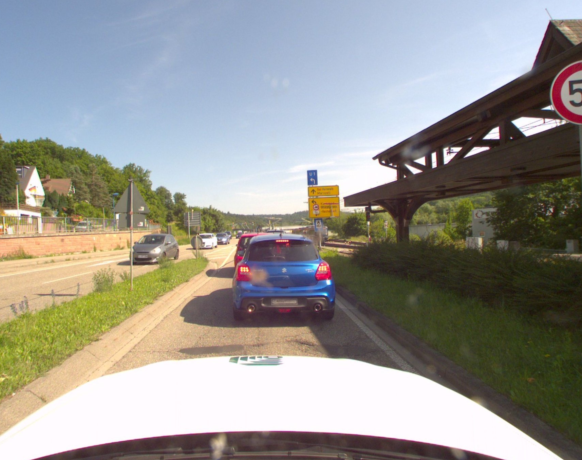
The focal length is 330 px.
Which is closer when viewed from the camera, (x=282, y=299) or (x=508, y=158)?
(x=282, y=299)

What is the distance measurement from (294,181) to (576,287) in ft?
51.9

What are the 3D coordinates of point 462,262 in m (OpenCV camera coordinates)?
(3.21, 0.62, 6.78)

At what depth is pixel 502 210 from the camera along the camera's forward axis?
34883 mm

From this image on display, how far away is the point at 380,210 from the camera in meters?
14.2

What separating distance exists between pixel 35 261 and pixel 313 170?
625 inches

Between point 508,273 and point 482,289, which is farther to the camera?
point 482,289

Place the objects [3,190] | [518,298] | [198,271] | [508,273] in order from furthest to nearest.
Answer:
[3,190] → [198,271] → [508,273] → [518,298]

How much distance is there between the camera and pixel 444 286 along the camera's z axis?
7.53m

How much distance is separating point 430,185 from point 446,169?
2.44 feet

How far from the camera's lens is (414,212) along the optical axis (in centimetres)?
1363

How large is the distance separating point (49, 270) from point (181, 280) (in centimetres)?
873

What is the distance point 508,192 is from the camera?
3422 cm

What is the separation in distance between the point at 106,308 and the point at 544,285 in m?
6.69

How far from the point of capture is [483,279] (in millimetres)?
5796

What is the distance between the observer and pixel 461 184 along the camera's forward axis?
957 centimetres

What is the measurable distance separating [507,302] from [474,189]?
21.3ft

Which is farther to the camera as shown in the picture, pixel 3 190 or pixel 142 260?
pixel 3 190

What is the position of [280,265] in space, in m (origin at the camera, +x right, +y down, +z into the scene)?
(-0.21, 0.57, 5.38)

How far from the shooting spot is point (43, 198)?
63718mm

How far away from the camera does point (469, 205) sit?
66.4 metres

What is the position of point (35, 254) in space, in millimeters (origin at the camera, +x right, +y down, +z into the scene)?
(-15361, 1439, 17900)

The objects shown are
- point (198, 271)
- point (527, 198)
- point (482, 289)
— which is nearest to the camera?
point (482, 289)
